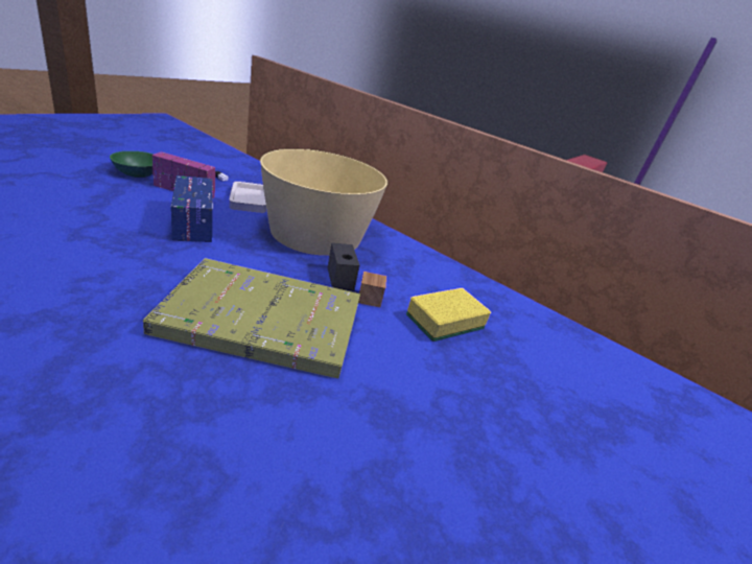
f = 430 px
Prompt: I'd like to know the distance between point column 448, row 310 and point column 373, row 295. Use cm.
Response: 10

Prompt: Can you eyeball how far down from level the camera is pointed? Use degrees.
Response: 30

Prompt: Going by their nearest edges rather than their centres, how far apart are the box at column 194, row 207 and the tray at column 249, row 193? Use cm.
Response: 3

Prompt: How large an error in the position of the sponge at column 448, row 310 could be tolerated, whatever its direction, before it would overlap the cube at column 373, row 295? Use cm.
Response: 4

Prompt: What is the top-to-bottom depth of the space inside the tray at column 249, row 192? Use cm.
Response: 1

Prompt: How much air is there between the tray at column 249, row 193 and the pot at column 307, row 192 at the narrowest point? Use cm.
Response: 3

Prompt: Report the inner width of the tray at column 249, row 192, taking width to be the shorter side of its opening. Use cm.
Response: 5

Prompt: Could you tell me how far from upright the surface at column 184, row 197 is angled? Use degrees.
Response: 90

